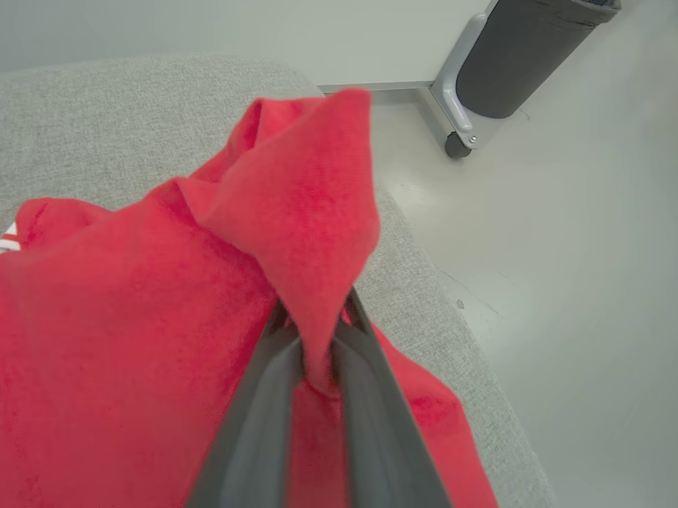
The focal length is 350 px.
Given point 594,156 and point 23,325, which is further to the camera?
point 594,156

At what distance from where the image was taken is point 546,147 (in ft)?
3.410

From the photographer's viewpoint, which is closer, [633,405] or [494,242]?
[633,405]

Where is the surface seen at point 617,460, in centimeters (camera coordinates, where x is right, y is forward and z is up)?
(44.9, 58.5, -33.4)

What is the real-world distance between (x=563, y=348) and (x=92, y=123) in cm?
86.0

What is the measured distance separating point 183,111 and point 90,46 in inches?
17.23

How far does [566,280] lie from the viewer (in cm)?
83.5

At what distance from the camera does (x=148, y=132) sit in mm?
231

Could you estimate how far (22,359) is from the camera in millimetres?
124

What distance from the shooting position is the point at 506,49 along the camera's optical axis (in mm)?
838

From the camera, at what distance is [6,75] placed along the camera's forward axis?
225mm

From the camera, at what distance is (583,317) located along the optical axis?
79.4 centimetres

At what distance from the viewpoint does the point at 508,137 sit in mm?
1019

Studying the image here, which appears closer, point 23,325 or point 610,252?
point 23,325

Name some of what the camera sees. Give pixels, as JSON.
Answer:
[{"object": "red garment", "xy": [97, 338]}]

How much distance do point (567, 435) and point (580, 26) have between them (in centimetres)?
82.5

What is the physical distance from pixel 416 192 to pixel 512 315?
0.336 metres

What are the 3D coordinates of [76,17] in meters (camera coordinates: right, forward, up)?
(-0.390, 0.463, 0.356)
